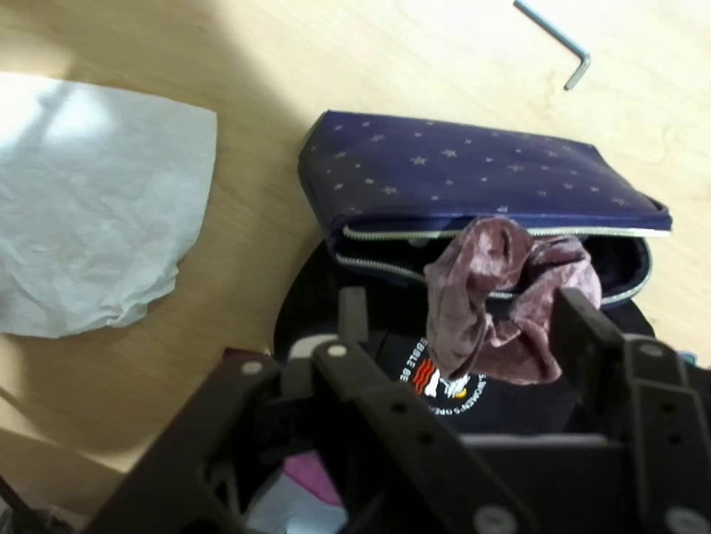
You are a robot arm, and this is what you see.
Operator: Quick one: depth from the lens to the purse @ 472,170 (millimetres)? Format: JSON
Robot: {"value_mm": 269}
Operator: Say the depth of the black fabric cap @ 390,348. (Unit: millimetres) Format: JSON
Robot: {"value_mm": 343}
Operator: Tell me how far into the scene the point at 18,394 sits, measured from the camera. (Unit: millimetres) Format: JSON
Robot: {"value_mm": 409}
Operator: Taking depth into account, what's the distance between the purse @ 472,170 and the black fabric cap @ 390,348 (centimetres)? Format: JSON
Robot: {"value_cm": 12.9}
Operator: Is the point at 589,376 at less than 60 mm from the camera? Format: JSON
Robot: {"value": false}
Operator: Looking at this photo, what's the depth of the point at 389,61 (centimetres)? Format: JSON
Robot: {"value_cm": 31.9}
